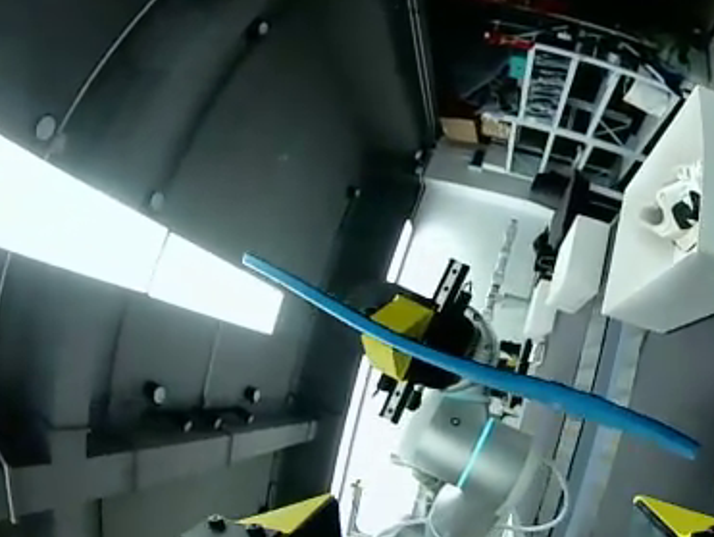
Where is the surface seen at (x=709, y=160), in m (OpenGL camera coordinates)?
(0.416, 0.169, -0.356)

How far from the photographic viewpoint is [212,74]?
8.694 ft

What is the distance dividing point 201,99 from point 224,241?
1.234 meters

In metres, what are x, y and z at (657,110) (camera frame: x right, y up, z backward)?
(2.374, 1.549, -2.613)

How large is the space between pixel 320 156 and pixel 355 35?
4.527 feet

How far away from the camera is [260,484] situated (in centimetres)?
446.4

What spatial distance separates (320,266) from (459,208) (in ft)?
6.136

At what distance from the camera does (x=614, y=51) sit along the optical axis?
2.512m

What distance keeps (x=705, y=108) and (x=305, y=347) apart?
500.9 centimetres

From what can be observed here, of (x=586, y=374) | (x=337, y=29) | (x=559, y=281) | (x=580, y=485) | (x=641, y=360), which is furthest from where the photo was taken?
(x=337, y=29)

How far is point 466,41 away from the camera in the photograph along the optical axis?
3.294 meters

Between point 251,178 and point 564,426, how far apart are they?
124.49 inches

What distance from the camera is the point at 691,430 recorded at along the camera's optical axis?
15.99 inches

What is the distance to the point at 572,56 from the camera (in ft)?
8.677

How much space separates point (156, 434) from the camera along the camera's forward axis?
8.190 ft

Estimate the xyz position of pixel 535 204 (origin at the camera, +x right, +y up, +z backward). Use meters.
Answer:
(2.159, 0.860, -4.667)

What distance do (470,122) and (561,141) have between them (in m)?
1.080

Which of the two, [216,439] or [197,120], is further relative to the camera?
[216,439]

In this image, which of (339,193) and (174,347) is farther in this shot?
(339,193)

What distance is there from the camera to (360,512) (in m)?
1.978

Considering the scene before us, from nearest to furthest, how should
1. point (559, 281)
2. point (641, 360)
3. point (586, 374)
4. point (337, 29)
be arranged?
point (641, 360), point (586, 374), point (559, 281), point (337, 29)

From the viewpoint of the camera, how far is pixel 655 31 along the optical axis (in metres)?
2.295

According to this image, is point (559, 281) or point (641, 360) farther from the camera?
point (559, 281)
